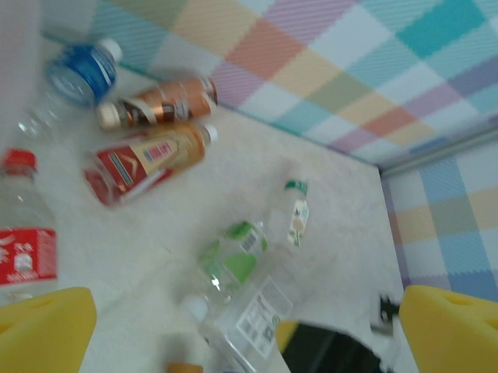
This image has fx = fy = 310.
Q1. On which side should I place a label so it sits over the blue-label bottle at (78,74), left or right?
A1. left

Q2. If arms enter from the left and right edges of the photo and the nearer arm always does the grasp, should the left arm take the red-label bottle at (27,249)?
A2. yes

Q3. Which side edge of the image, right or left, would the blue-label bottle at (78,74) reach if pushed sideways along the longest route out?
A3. right

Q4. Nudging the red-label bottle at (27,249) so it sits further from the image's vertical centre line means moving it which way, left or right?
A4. left

